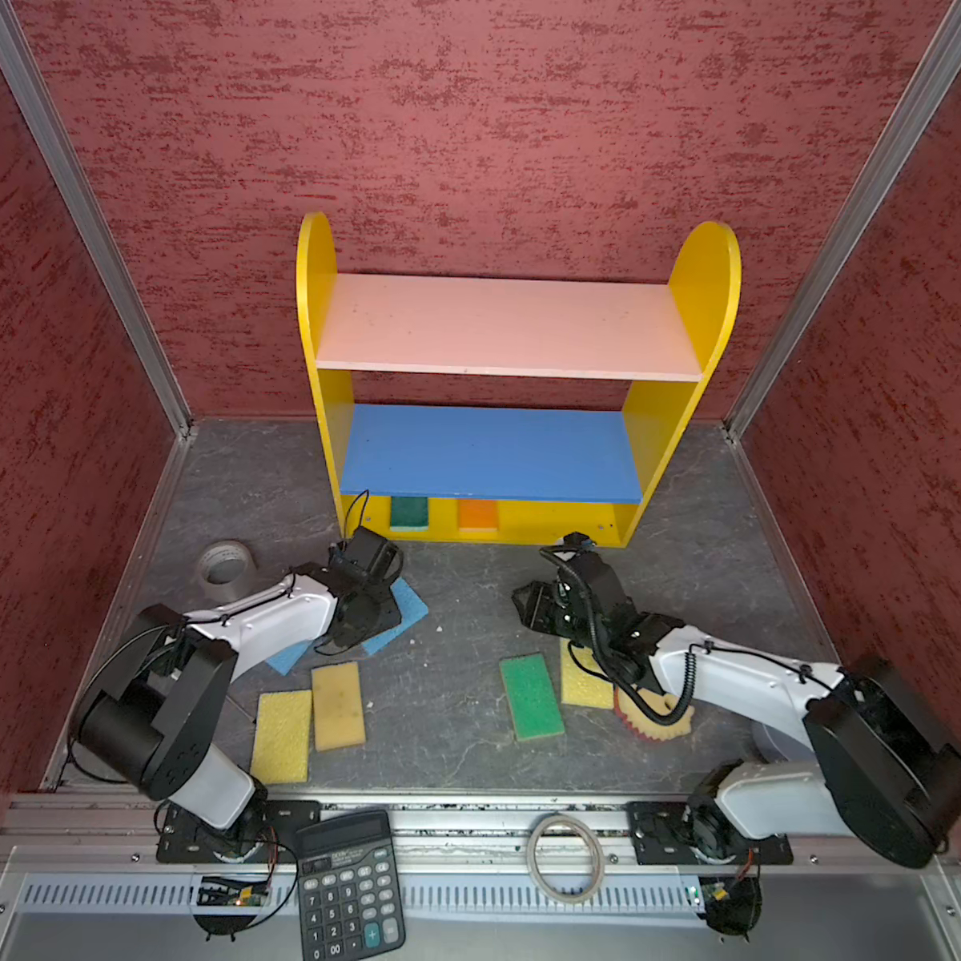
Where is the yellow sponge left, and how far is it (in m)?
(282, 755), 0.803 m
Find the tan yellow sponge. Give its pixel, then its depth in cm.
(336, 690), 85.8 cm
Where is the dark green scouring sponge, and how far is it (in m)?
(409, 514), 1.056 m
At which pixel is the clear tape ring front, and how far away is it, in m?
(547, 890), 0.699 m
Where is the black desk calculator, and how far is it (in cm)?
(347, 864), 70.6 cm
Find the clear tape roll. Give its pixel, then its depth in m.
(222, 563), 1.011 m
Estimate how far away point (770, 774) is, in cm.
59.0
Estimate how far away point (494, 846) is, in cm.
74.7
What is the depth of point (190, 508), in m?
1.100
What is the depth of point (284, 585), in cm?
62.4
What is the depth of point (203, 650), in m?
0.464
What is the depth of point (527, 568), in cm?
101.0
